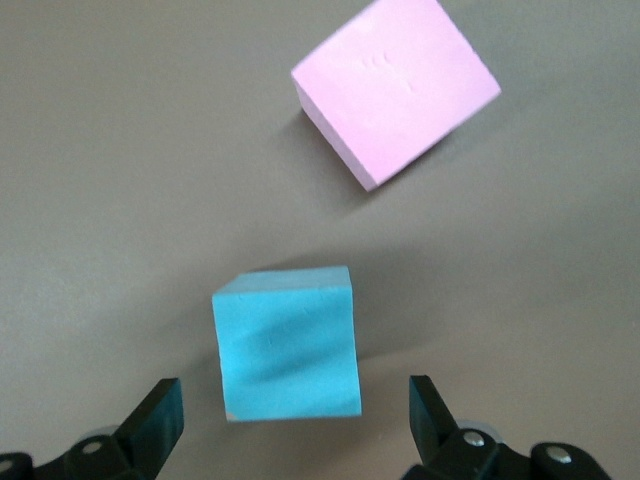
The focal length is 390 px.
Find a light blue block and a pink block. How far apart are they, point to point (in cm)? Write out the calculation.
Light blue block: at (283, 322), depth ≈ 16.7 cm
Pink block: at (396, 79), depth ≈ 15.3 cm
Offset in the image plane ≈ 11.0 cm
Depth offset = 16.7 − 15.3 = 1.4 cm
Distance = √(offset in the image plane² + depth offset²) = √(11.0² + 1.4²) = 11.1 cm
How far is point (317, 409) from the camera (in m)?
0.17
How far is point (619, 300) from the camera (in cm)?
21.5
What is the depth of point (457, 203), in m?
0.21
